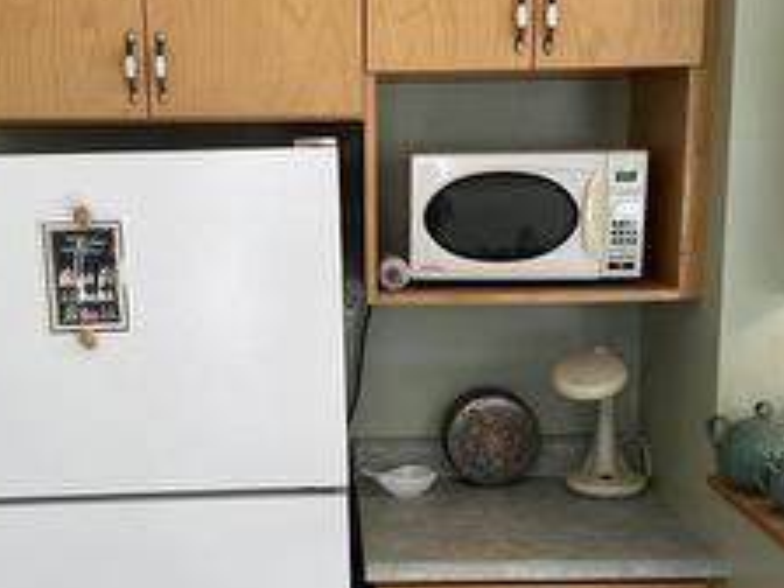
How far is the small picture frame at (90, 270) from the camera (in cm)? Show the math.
Opposite edges: (84, 219), (84, 337)
True size ≈ 17.6 cm
Size in the image = 337 - 219 = 118 px
Focal length ≈ 1120 px
Depth = focal length * true size / size in the image = 1120 * 17.6 / 118 = 167.1 cm
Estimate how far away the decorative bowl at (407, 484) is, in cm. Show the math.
Opposite edges: (366, 477), (438, 477)
True size ≈ 15.7 cm
Size in the image = 438 - 366 = 72 px
Depth = focal length * true size / size in the image = 1120 * 15.7 / 72 = 244.2 cm
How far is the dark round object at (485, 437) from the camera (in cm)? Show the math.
Opposite edges: (491, 387), (491, 488)
True size ≈ 22.5 cm
Size in the image = 488 - 387 = 101 px
Depth = focal length * true size / size in the image = 1120 * 22.5 / 101 = 249.5 cm
